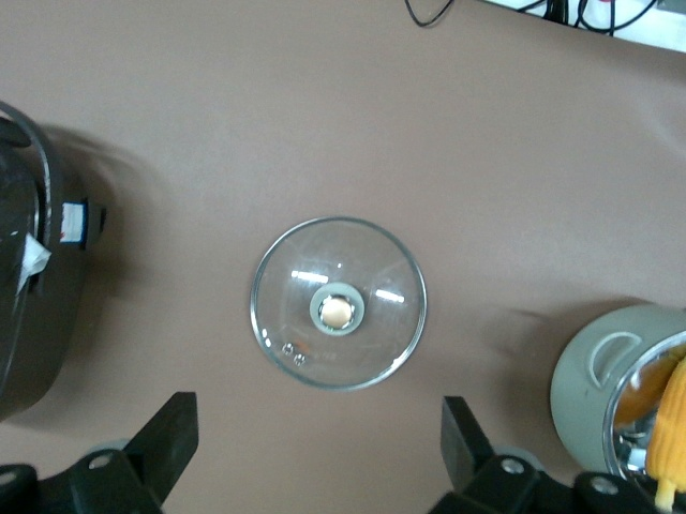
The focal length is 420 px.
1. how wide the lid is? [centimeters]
24.1
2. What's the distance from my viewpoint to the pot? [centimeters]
47.1
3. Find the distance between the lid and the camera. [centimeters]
53.0
